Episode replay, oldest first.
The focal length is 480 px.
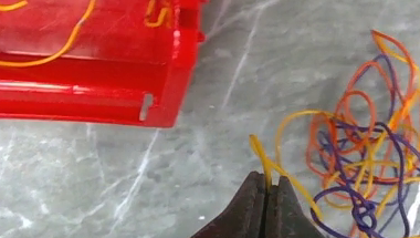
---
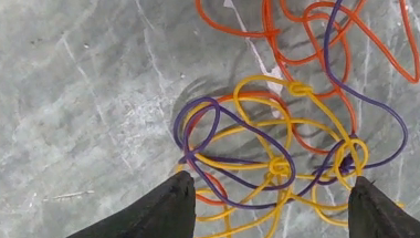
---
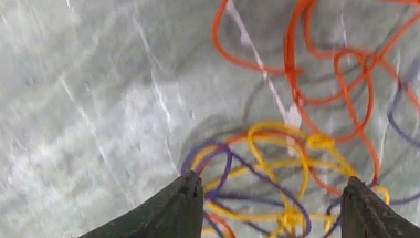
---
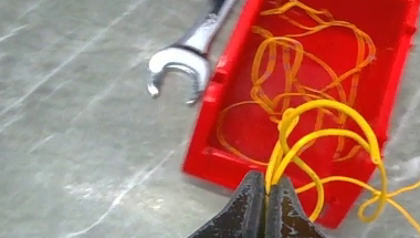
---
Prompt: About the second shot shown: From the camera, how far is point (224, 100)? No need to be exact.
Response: ~22 cm

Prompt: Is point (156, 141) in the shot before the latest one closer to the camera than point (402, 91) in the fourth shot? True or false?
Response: True

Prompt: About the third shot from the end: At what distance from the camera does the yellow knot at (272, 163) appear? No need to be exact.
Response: ~23 cm

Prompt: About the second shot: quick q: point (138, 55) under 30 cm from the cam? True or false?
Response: True

